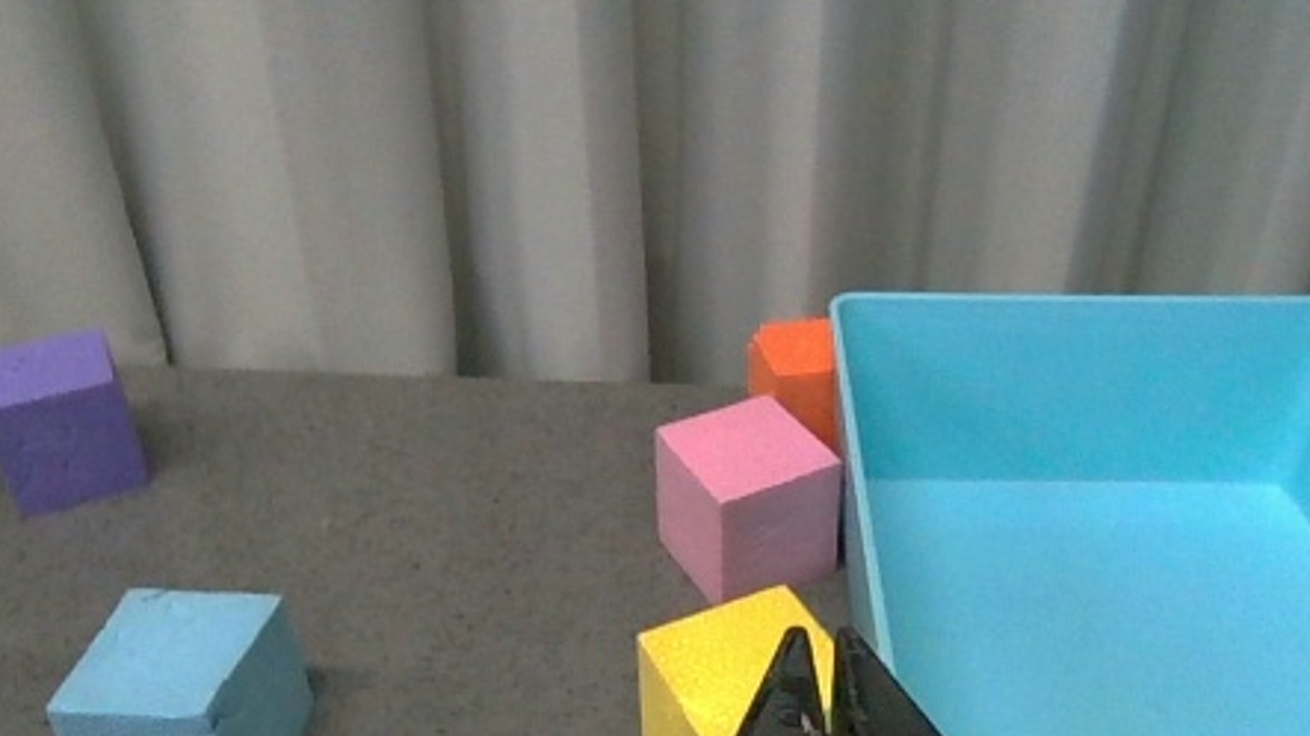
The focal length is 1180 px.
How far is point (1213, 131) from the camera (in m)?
0.646
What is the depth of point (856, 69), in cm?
60.2
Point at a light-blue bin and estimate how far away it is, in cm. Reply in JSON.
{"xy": [1255, 631], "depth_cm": 49.4}
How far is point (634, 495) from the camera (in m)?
0.581
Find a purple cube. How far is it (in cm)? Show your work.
Position in the image: (51, 403)
Edges: (29, 341), (83, 501)
Size in pixels = √((83 − 29)² + (501 − 341)²) = 169 px
True size ≈ 8.3 cm
Distance from the camera = focal length × true size / size in pixels = 1180 × 8.3 / 169 = 58.0 cm
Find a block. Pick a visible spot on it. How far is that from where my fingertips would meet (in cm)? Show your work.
Where the fingertips would meet: pixel (786, 660), depth ≈ 10.0 cm
Block: pixel (175, 719), depth ≈ 37.8 cm
Forward = object depth − fingertip depth = 37.8 − 10.0 = 27.8 cm
Right of the fingertips ≈ -17.5 cm
Down from the fingertips ≈ 8.2 cm
Distance = √(forward² + right² + down²) = √(27.8² + (-17.5)² + 8.2²) = 33.9 cm
